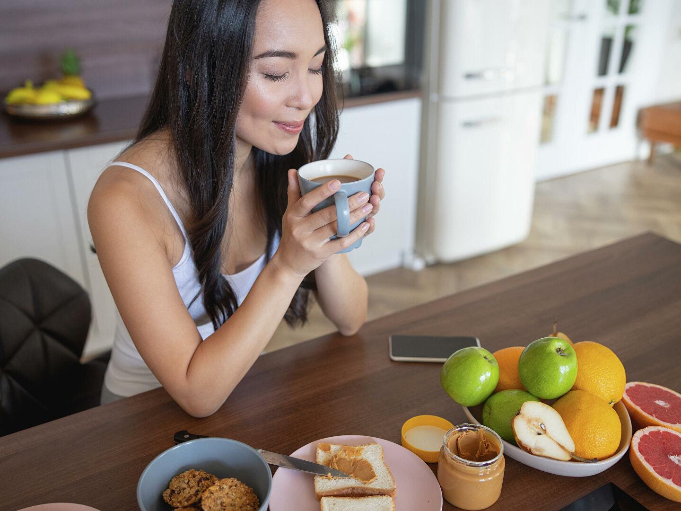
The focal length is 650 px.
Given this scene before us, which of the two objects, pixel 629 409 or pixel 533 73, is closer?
pixel 629 409

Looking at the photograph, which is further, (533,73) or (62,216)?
(533,73)

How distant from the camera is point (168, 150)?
1145 mm

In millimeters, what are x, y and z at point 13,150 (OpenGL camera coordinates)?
(-1031, 332, -2042)

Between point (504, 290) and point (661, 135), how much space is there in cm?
374

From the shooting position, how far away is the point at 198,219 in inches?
45.0

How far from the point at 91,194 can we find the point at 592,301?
955 millimetres

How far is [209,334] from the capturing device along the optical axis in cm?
128

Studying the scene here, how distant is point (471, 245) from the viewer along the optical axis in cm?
320

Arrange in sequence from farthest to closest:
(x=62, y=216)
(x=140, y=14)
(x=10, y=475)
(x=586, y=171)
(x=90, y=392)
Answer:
(x=586, y=171), (x=140, y=14), (x=62, y=216), (x=90, y=392), (x=10, y=475)

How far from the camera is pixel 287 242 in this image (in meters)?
0.94

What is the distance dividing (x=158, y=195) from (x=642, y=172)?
13.6 ft

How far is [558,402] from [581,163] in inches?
157

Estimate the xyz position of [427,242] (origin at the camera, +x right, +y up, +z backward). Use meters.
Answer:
(0.42, 0.07, -3.19)

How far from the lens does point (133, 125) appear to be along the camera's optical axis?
2.29m

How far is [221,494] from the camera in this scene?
28.5 inches

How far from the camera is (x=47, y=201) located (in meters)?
2.18

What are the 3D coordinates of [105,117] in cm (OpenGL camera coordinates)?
(-88, 52, -243)

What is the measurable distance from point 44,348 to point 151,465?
71 centimetres

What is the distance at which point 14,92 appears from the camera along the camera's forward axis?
2358 mm

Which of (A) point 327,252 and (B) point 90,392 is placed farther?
(B) point 90,392

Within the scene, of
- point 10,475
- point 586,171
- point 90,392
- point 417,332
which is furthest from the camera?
point 586,171

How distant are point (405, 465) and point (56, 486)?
46 cm
